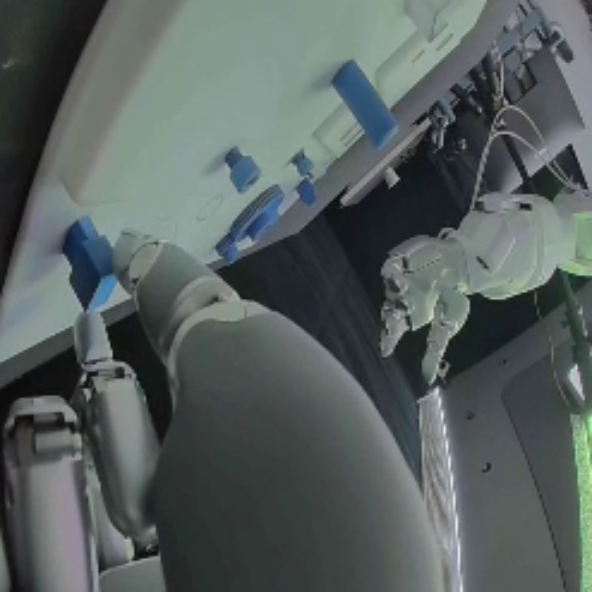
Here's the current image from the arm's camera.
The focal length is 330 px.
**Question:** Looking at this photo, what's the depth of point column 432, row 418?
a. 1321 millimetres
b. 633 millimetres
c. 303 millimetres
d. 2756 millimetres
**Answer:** d. 2756 millimetres

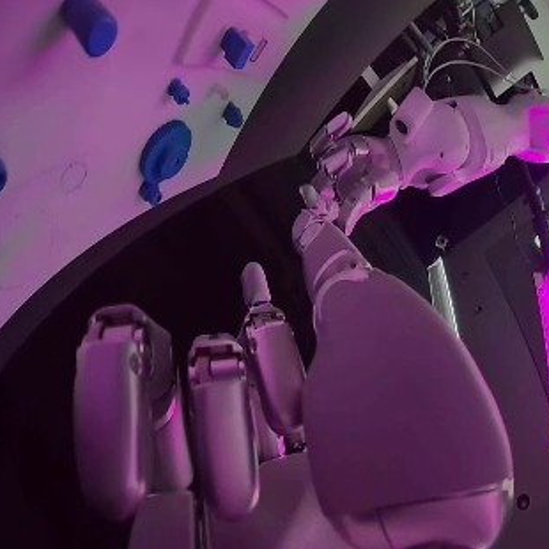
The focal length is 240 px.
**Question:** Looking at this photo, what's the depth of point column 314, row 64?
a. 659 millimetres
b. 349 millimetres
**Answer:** b. 349 millimetres

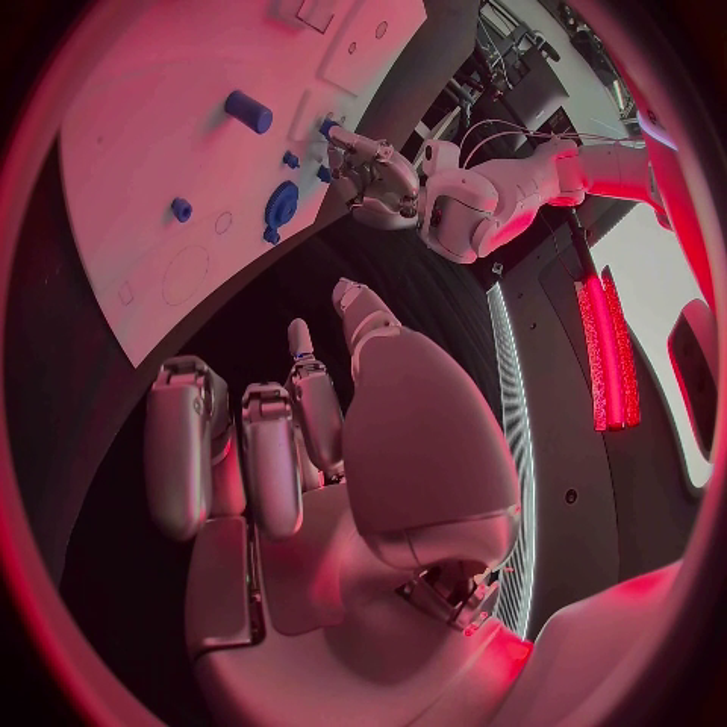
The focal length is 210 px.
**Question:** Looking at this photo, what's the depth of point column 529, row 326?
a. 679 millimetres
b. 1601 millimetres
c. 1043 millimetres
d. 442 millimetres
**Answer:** b. 1601 millimetres

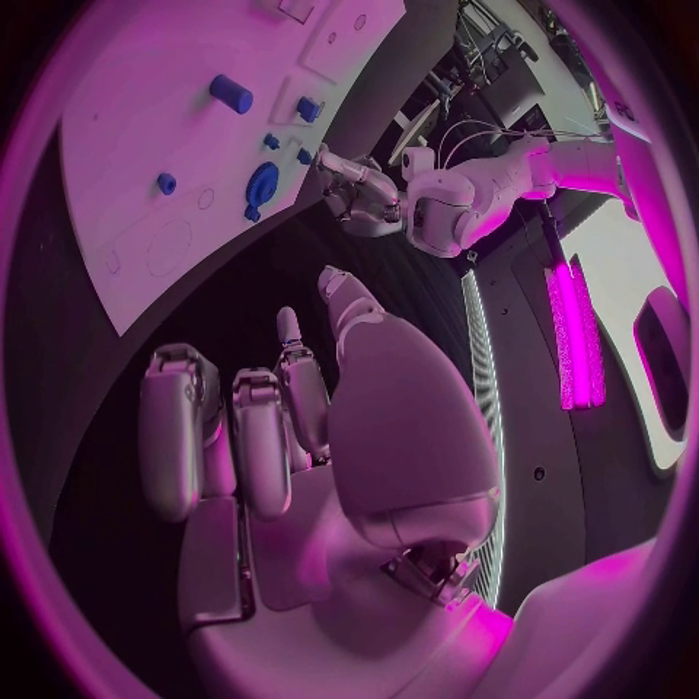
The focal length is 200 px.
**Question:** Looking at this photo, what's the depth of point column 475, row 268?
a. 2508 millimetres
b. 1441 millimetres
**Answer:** a. 2508 millimetres

